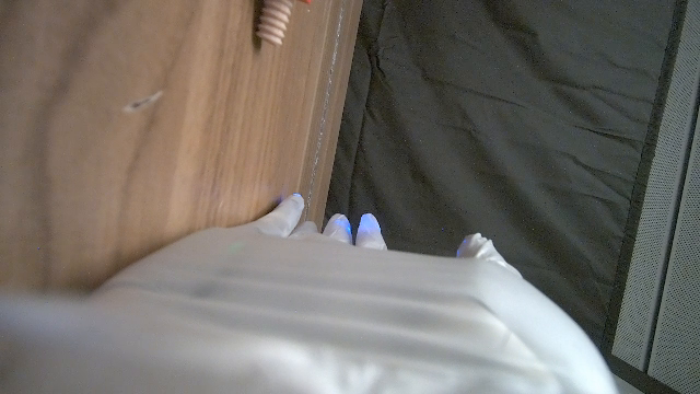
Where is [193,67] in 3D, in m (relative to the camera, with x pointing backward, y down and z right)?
(-0.078, -0.041, -0.052)

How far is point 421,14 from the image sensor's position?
23.45 inches

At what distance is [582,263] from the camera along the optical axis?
0.63 meters

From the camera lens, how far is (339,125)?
0.55 m

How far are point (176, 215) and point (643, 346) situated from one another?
104.7 cm

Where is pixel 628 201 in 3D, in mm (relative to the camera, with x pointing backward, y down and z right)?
(-634, -8, 715)

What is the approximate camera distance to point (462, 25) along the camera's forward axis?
0.60 metres

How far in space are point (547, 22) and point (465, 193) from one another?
449 millimetres

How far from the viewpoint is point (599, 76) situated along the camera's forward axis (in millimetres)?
623

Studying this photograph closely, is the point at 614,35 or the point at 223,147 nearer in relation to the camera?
the point at 223,147

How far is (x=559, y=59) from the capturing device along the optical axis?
2.023ft

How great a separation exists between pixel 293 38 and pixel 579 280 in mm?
830

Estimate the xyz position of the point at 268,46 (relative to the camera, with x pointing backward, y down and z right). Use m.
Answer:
(-0.128, -0.077, -0.045)

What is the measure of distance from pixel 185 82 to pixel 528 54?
2.604 feet

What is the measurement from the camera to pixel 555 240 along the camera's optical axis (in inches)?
24.59

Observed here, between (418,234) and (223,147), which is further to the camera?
(418,234)

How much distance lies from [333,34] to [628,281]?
35.14 inches

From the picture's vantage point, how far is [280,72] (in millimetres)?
149

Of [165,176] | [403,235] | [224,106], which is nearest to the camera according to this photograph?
[165,176]

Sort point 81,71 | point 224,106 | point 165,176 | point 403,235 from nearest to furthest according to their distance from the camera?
point 81,71
point 165,176
point 224,106
point 403,235

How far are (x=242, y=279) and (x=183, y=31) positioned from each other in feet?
0.23

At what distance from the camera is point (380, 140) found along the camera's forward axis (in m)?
0.60

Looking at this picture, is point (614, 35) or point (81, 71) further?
point (614, 35)
